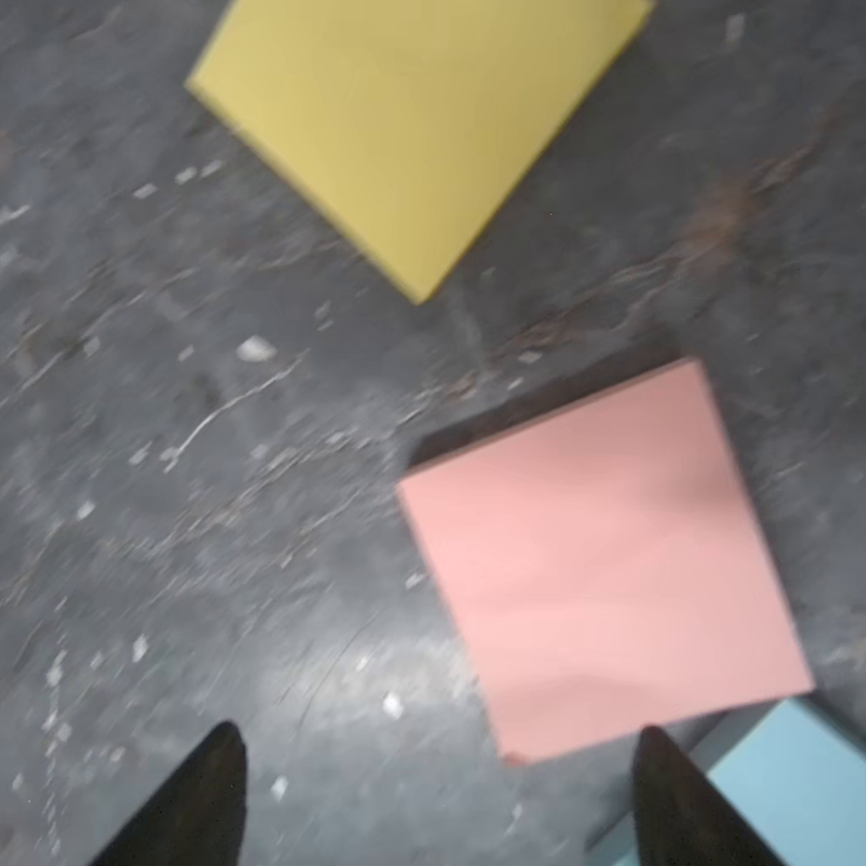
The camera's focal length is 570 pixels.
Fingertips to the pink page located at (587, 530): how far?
roughly 2.7 in
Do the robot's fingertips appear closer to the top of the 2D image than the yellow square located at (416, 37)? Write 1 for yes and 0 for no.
0
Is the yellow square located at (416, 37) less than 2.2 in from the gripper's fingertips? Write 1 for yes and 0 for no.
0
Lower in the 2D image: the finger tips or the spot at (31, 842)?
the spot at (31, 842)
